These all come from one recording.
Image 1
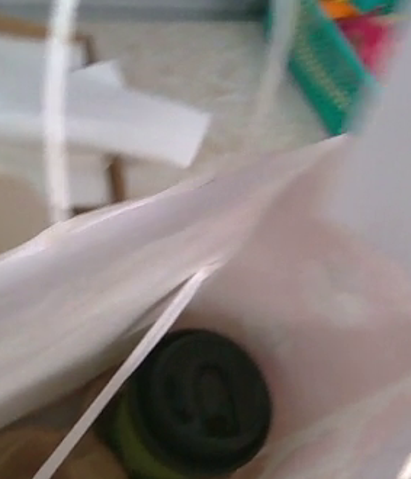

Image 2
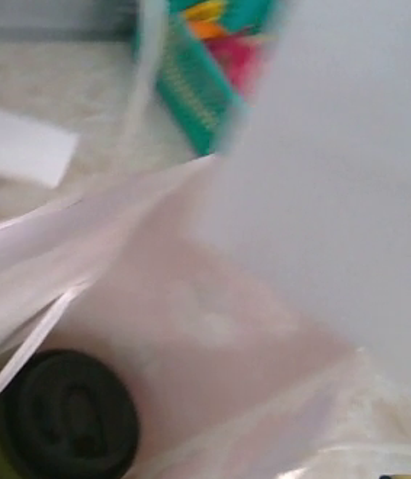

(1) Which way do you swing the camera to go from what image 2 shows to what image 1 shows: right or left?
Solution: left
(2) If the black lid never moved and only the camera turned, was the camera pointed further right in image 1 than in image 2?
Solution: no
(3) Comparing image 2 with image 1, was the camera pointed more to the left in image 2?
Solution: no
